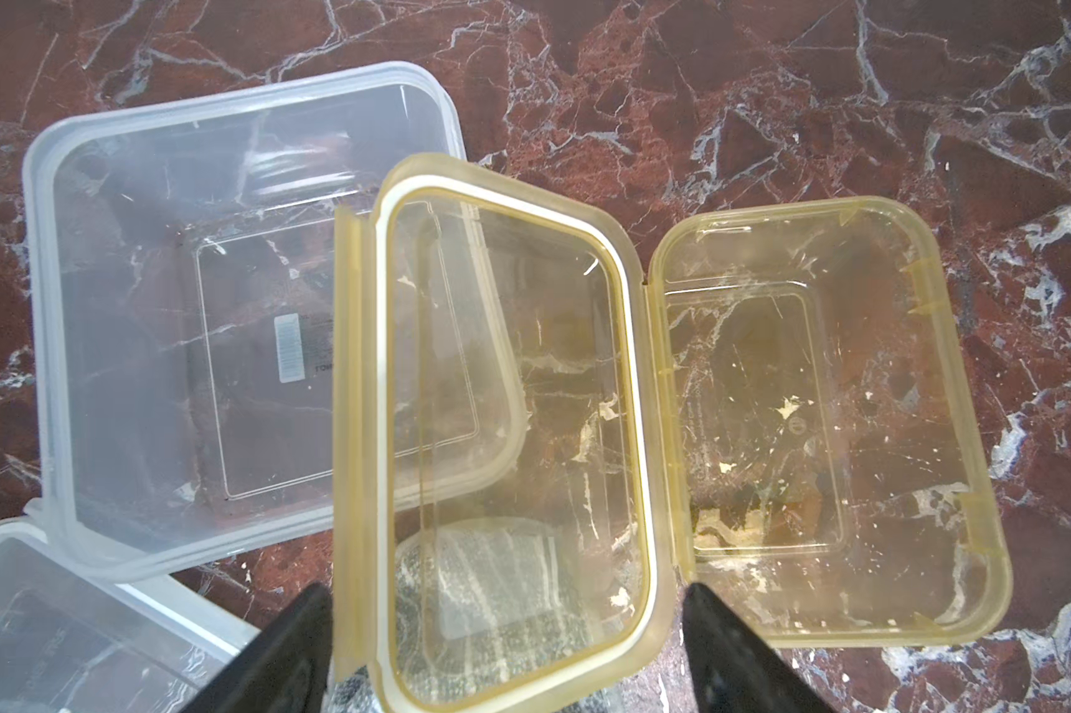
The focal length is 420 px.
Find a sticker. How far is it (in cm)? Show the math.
Pixel: (291, 366)
Edges: (286, 314), (292, 381)
Size in pixels = sqrt((292 - 286)**2 + (381 - 314)**2) = 67 px
Actual size ~ 3.6 cm
Distance from the camera = focal length * actual size / size in pixels = 420 * 3.6 / 67 = 22.6 cm
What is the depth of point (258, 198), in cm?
24.2
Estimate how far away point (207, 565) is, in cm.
21.0
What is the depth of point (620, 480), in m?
0.228
